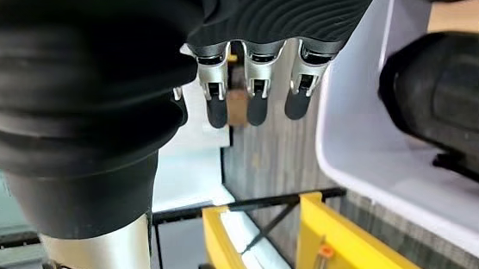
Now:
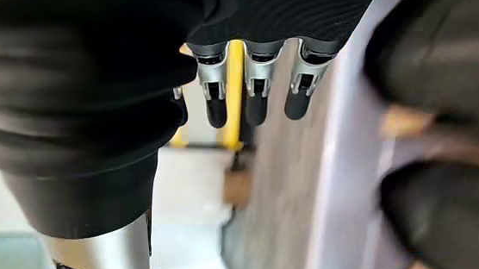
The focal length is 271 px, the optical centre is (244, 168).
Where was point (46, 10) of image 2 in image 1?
on the gripper
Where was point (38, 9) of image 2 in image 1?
on the gripper
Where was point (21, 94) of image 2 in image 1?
on the gripper
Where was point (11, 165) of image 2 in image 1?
on the gripper
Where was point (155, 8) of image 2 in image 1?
on the gripper
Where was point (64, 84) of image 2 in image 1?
on the gripper
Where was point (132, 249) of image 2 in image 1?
on the gripper
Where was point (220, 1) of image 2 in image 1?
on the gripper
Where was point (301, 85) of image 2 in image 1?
on the gripper
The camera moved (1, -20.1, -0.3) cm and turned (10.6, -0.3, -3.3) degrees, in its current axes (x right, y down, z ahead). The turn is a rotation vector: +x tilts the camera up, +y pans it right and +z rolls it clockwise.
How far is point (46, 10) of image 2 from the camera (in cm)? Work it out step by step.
In image 1: it moves with the camera, so can't triangulate
Estimated depth: about 4.2 cm
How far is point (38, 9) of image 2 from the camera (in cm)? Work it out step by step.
In image 1: it moves with the camera, so can't triangulate
Estimated depth: about 4.1 cm
